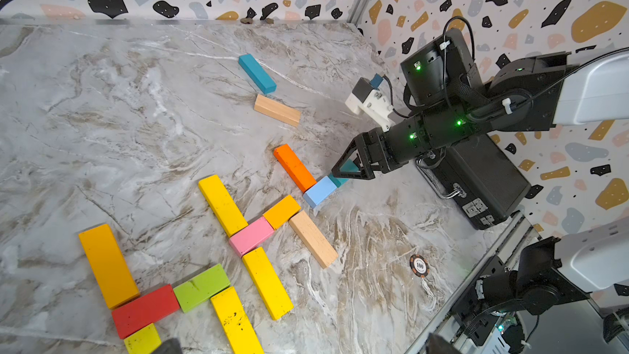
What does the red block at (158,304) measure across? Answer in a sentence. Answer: It measures about 3.0 cm.
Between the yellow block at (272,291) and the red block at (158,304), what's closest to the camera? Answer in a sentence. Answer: Pretty sure it's the red block.
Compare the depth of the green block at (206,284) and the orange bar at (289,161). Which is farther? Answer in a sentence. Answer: The orange bar is deeper.
